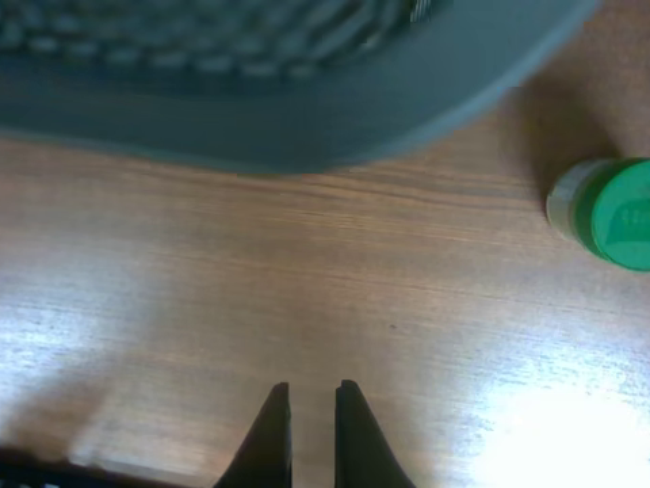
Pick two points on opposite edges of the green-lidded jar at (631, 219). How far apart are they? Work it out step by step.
Real size ≈ 6.5 cm
Endpoints: (631, 159), (631, 269)
Size in pixels = 269 − 159 = 110 px
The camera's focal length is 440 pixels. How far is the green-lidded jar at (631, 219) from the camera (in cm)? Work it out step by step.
Depth = focal length × real size / size in pixels = 440 × 6.5 / 110 = 26.0 cm
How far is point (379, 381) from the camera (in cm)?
39.1
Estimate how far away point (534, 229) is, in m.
0.34
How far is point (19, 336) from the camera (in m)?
0.45
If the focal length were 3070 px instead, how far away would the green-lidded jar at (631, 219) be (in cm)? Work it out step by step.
Depth = focal length × real size / size in pixels = 3070 × 6.5 / 110 = 181.4 cm
